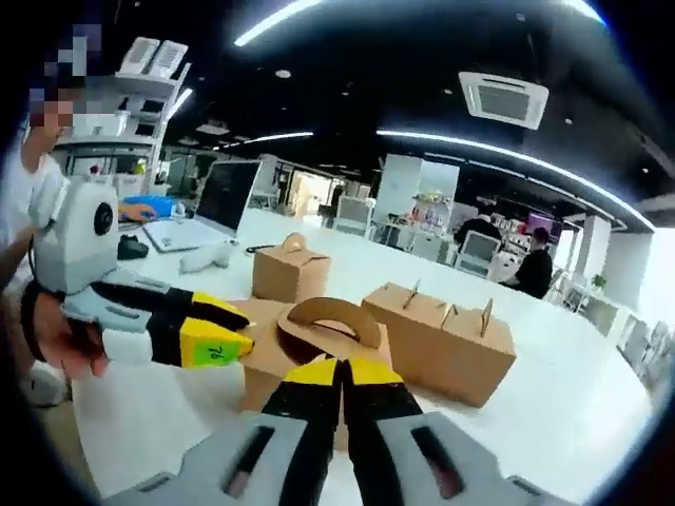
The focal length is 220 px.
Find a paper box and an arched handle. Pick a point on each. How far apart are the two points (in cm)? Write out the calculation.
Paper box: at (289, 337), depth ≈ 15.3 cm
Arched handle: at (310, 311), depth ≈ 15.5 cm
Gap in the image plane ≈ 2.6 cm
Depth gap = 15.5 − 15.3 = 0.2 cm
Distance = √(gap in the image plane² + depth gap²) = √(2.6² + 0.2²) = 2.6 cm
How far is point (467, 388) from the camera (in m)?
0.193
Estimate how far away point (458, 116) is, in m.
2.420
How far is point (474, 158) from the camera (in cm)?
384.3
